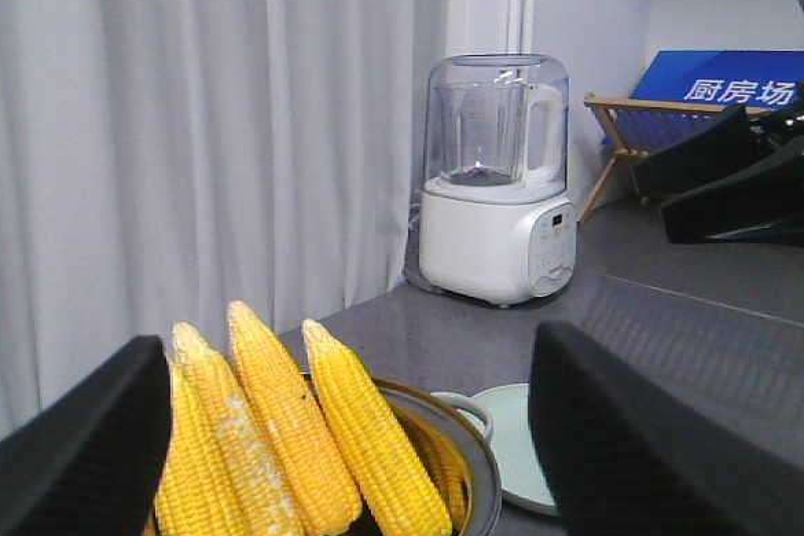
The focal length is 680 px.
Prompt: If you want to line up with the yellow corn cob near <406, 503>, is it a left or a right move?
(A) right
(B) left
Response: A

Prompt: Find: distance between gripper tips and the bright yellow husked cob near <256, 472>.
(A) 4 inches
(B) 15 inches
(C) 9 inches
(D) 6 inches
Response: B

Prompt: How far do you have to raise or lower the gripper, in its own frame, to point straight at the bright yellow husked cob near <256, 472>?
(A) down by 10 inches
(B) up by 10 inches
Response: A

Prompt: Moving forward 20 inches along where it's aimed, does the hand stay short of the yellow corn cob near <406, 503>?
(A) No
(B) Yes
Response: A

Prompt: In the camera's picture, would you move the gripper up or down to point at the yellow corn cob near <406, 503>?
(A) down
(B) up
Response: A

